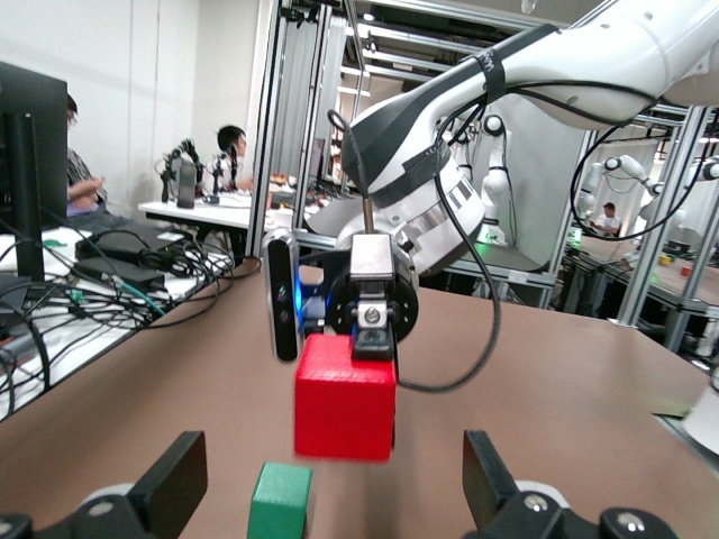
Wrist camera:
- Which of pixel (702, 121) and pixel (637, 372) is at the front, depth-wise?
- Pixel (637, 372) is the nearer one.
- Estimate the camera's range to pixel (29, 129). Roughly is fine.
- About 82 centimetres from the camera.
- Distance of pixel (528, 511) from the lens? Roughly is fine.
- Its depth is about 10 centimetres.
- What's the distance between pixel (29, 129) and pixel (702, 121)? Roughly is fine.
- Around 170 centimetres.
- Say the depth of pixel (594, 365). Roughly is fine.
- About 102 centimetres from the camera.
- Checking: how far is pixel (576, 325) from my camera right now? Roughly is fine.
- 135 centimetres.
